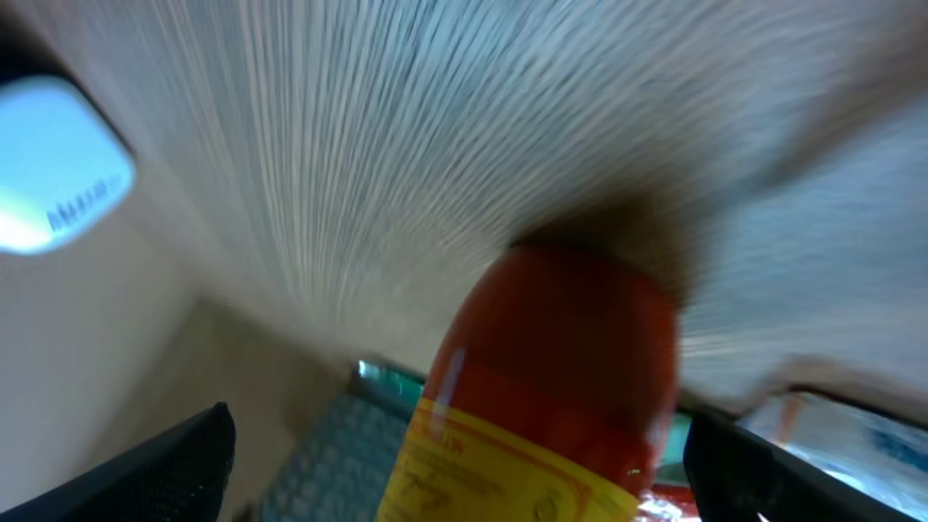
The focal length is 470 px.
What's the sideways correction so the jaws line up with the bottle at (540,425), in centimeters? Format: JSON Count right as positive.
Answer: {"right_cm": 1.7}
